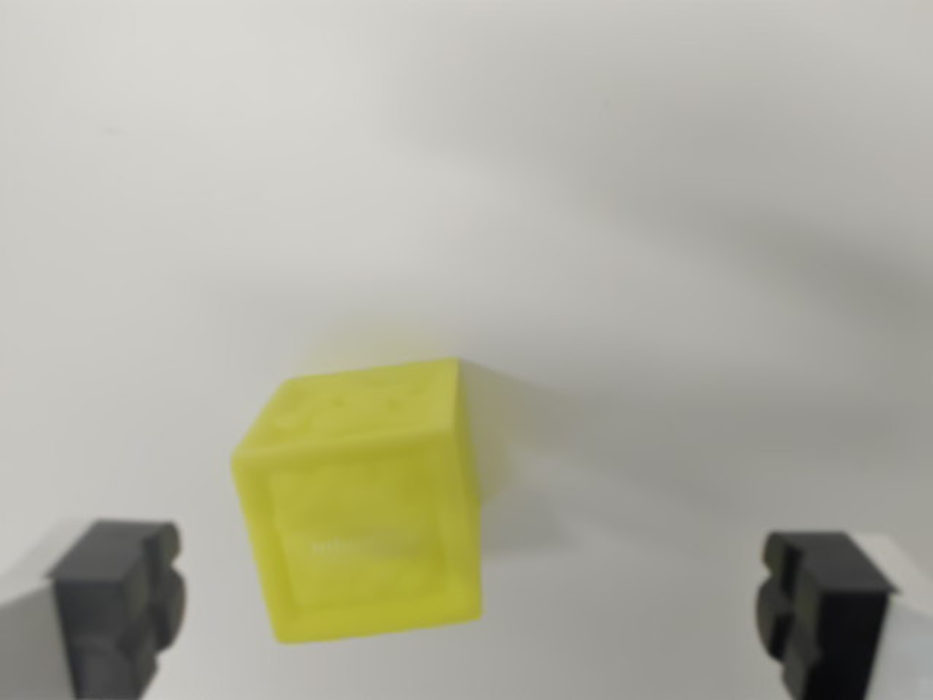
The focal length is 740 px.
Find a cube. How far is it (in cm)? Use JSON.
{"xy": [354, 474], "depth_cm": 18.1}
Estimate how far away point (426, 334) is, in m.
0.222
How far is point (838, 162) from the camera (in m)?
0.209
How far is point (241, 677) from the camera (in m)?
0.257
